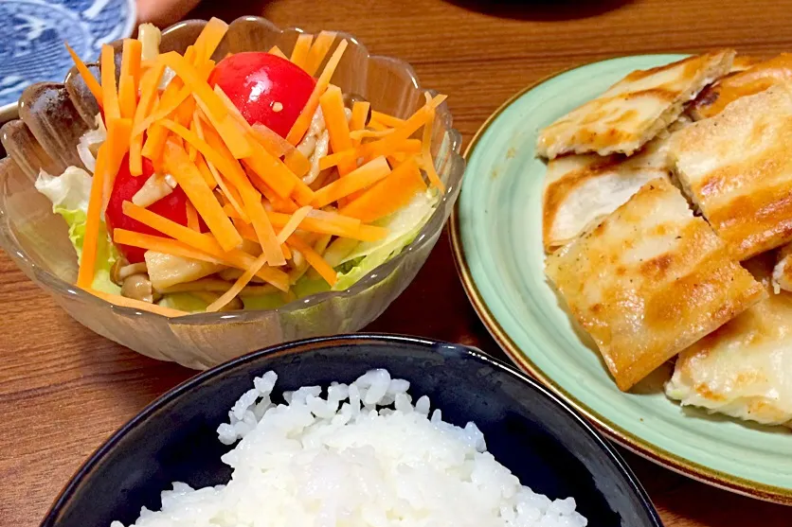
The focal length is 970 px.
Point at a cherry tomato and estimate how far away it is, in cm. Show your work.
Position in the image: (264, 88)
Opposite edges: (215, 66), (303, 105)
Span in the image = √((303 - 215)² + (105 - 66)²) = 96 px
True span ≈ 2.6 cm
Distance = focal length × true span / span in the image = 970 × 2.6 / 96 = 26.3 cm
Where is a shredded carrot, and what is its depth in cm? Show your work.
Position in the image: (199, 255)
Opposite edges: (114, 233), (288, 278)
Span in the image = √((288 - 114)² + (278 - 233)²) = 180 px
True span ≈ 4.6 cm
Distance = focal length × true span / span in the image = 970 × 4.6 / 180 = 24.8 cm
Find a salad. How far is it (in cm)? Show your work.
Position in the image: (238, 178)
Opposite edges: (36, 186), (434, 169)
Span in the image = √((434 - 36)² + (186 - 169)²) = 398 px
True span ≈ 10.4 cm
Distance = focal length × true span / span in the image = 970 × 10.4 / 398 = 25.3 cm
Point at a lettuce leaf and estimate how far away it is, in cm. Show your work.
Position in the image: (76, 219)
Opposite edges: (58, 175), (117, 293)
Span in the image = √((117 - 58)² + (293 - 175)²) = 132 px
True span ≈ 3.6 cm
Distance = focal length × true span / span in the image = 970 × 3.6 / 132 = 26.5 cm
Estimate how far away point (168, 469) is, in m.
0.215
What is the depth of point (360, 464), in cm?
21.3
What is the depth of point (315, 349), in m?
0.219
